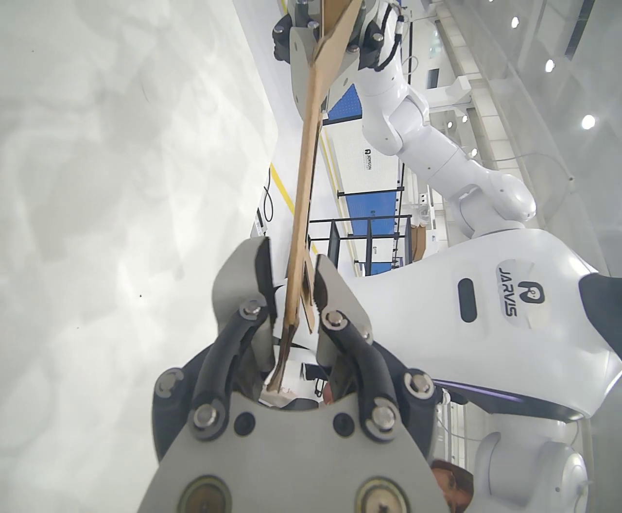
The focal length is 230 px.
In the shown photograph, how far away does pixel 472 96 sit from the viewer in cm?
448.0

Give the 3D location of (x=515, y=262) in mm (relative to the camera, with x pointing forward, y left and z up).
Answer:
(322, -318, -2)

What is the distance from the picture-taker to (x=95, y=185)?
0.726ft

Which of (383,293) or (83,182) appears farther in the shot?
(383,293)

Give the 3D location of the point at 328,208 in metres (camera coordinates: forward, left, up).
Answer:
(3.489, -0.467, 0.786)

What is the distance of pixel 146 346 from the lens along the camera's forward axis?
0.900ft

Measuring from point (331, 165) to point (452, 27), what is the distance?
445.5 centimetres

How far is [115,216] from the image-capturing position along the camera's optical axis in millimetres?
241

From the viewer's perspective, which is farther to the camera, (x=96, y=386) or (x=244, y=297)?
(x=96, y=386)

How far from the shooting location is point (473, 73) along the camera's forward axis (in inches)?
173.87

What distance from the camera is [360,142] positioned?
11.491ft

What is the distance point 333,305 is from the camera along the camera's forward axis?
98 millimetres

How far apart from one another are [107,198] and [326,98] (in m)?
0.235

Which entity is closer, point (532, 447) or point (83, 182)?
point (83, 182)

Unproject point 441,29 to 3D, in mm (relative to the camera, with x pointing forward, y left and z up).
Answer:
(4524, -3099, 4962)

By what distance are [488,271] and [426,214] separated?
15.940 ft

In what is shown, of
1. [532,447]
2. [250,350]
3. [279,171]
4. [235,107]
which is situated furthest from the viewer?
[279,171]

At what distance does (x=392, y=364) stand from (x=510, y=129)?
241.37 inches

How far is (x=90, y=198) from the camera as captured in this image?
21.7cm

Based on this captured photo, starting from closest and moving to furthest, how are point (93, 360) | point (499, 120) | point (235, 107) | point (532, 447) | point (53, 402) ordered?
point (53, 402)
point (93, 360)
point (532, 447)
point (235, 107)
point (499, 120)

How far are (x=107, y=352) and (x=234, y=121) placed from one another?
0.435 metres

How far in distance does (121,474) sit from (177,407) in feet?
0.996

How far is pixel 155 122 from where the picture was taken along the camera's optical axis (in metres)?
0.283
